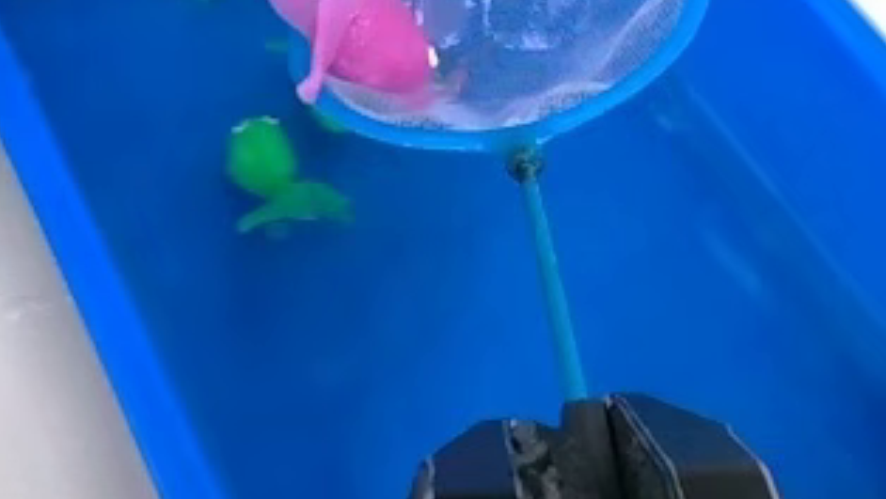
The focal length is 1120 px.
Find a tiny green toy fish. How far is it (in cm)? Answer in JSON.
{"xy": [261, 162], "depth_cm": 28.1}
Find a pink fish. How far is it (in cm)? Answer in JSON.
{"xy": [368, 40], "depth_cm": 20.4}
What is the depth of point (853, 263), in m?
0.290
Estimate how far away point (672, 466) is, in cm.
7.3
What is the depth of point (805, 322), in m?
0.295
